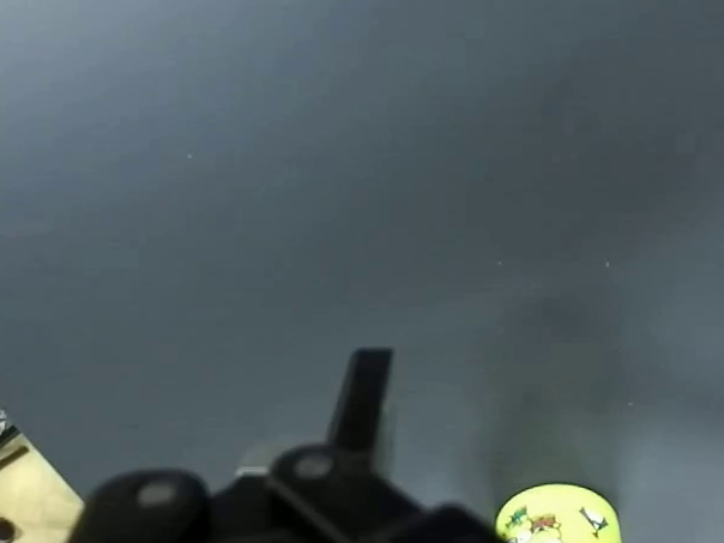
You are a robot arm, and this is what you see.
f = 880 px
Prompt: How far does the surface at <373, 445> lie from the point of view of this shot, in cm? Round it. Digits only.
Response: 13

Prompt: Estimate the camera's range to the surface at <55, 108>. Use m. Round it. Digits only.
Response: 0.48

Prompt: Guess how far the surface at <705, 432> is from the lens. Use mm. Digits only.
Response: 542

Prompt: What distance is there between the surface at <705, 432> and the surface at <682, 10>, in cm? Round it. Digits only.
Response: 28

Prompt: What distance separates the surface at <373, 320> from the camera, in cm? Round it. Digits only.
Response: 53

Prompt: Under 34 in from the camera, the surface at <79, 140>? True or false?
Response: true

